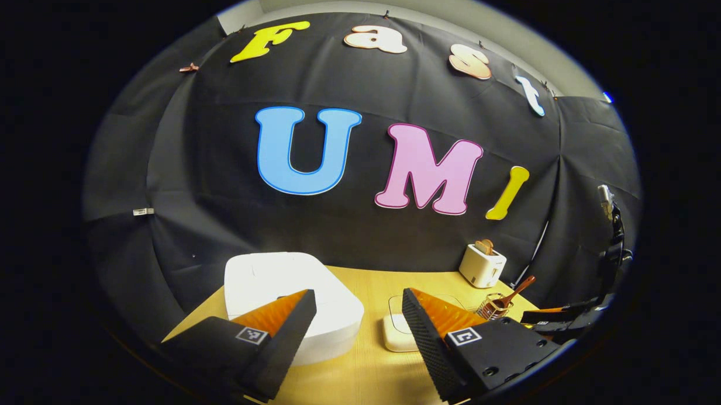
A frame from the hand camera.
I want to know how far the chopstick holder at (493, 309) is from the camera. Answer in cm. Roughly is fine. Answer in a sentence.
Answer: The depth is 36 centimeters.
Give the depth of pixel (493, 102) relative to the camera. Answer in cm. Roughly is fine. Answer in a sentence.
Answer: The depth is 49 centimeters.
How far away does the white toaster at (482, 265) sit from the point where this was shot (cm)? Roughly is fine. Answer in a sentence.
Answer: Its depth is about 60 centimeters.
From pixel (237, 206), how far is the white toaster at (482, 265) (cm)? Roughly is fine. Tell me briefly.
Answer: approx 99 centimeters
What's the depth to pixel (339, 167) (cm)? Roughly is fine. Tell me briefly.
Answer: About 56 centimeters from the camera.
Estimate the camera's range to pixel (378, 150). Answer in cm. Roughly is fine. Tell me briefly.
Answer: 55 centimeters or so.
